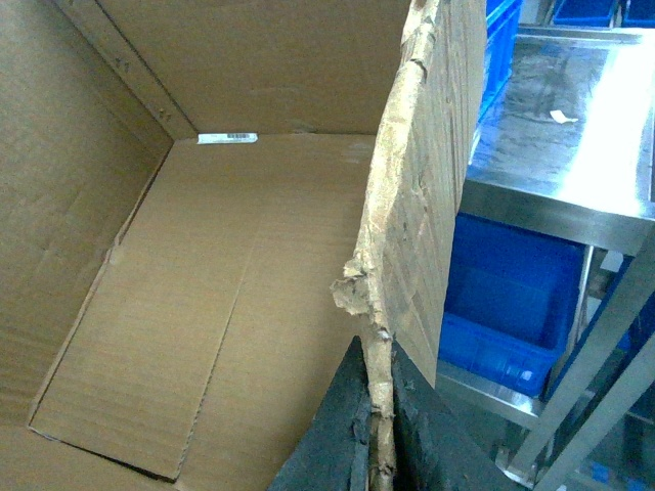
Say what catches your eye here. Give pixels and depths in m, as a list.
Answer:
- small white label strip (225, 138): 0.406 m

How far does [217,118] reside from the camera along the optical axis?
1.282ft

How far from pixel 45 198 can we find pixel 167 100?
0.446 ft

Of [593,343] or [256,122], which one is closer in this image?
[256,122]

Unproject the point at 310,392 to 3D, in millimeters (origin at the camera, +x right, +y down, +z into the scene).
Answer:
(-16, 93, 272)

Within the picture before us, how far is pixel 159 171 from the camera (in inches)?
16.15

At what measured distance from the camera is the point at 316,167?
363mm

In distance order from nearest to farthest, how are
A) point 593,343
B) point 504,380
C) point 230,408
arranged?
point 230,408
point 593,343
point 504,380

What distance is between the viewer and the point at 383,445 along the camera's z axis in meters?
0.077

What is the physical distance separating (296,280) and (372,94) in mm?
155

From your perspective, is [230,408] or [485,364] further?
[485,364]

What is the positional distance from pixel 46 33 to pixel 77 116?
0.059m

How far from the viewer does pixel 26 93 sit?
296mm

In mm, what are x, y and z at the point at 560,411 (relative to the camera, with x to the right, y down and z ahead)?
(390, 277, 707)

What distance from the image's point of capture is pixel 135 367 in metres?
0.310

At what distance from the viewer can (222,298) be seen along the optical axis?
0.324 m

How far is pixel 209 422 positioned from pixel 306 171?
21.5 centimetres

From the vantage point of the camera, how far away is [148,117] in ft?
1.293
